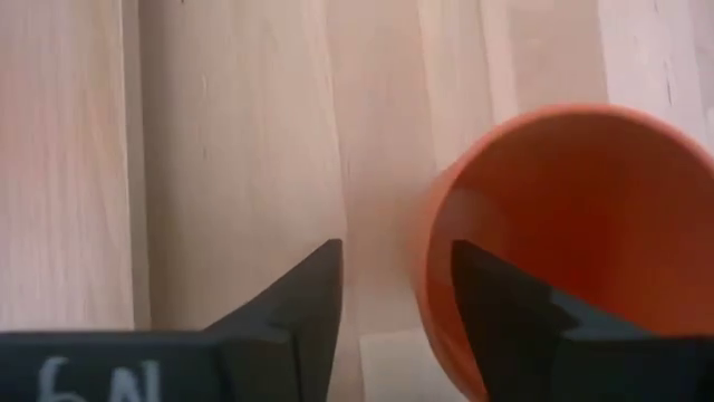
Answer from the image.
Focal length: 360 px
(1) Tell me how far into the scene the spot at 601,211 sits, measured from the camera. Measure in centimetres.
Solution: 12.6 centimetres
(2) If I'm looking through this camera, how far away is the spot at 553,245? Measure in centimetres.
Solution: 14.7 centimetres
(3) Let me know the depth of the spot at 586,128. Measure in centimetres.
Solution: 10.2 centimetres
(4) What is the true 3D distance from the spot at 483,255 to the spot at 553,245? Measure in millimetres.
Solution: 77 millimetres
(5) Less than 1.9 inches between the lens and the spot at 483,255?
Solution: No
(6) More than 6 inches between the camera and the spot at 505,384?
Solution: No
